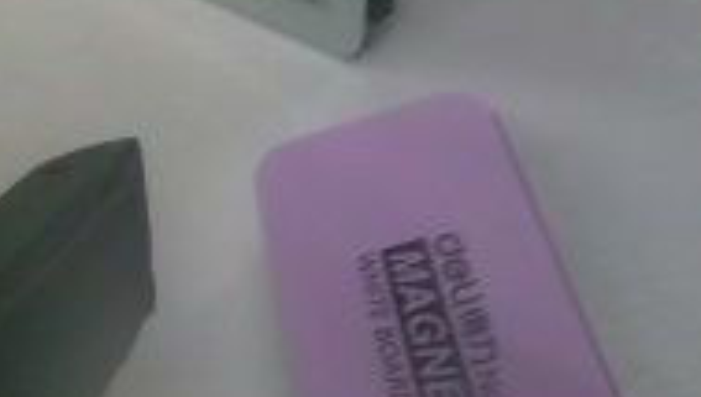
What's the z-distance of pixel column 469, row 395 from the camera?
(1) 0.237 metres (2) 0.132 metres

2

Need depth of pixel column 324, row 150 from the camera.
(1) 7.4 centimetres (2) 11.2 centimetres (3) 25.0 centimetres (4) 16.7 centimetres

4

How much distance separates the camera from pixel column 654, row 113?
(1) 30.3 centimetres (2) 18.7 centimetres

2

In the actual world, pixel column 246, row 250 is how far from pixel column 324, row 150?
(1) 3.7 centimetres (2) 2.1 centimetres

1

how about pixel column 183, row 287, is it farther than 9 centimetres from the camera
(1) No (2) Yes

2

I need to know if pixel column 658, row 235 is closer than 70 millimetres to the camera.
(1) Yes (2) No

2

